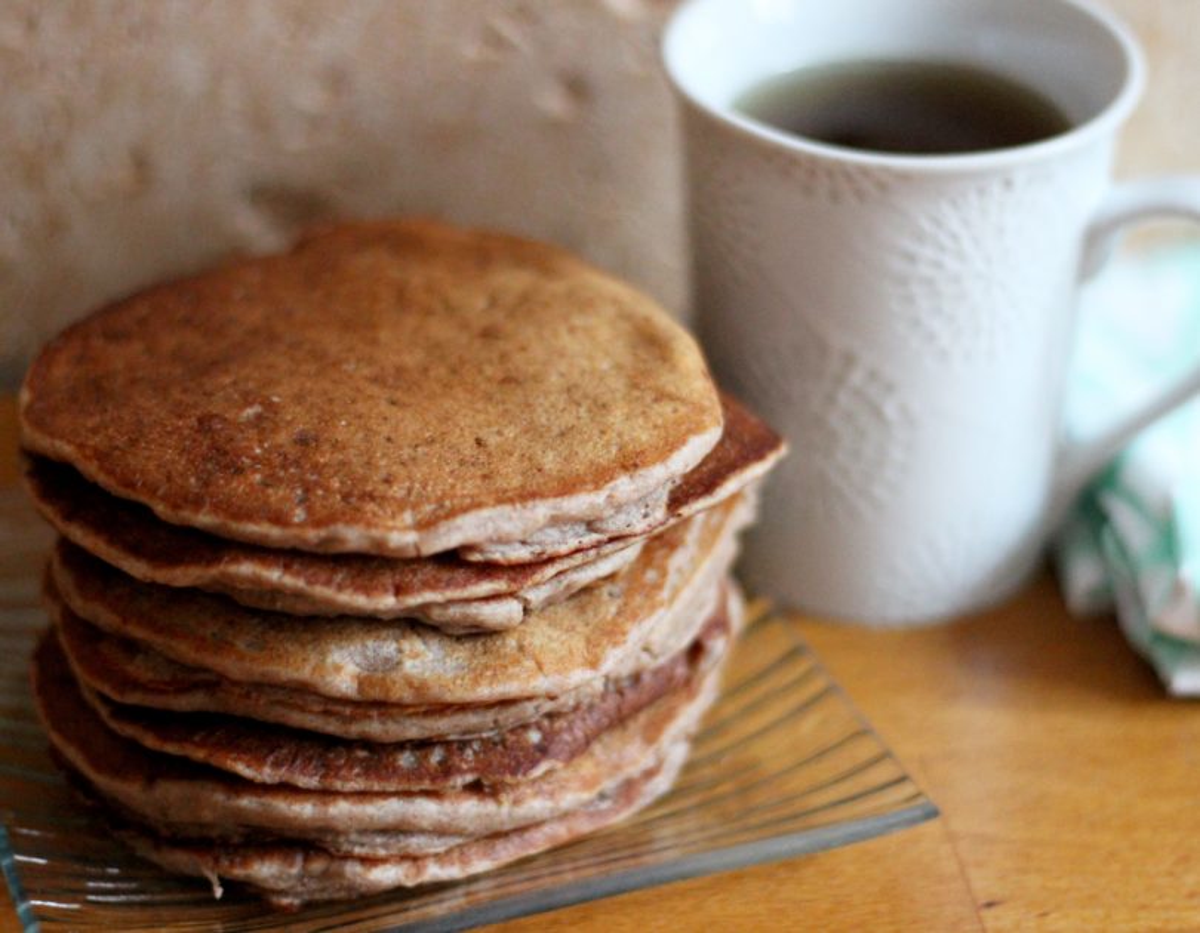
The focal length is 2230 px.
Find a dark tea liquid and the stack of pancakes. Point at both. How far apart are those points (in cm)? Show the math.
Dark tea liquid: at (904, 108), depth ~ 43.5 cm
Stack of pancakes: at (382, 554), depth ~ 34.5 cm
Offset in the image plane ~ 12.5 cm
Depth offset = 43.5 - 34.5 = 9.0 cm
Total distance = sqrt(offset in the image plane**2 + depth offset**2) = sqrt(12.5**2 + 9.0**2) = 15.4 cm
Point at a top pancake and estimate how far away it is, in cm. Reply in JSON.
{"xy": [377, 393], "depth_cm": 37.2}
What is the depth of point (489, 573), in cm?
34.9
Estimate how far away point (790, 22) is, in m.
0.447
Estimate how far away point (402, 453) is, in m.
0.357
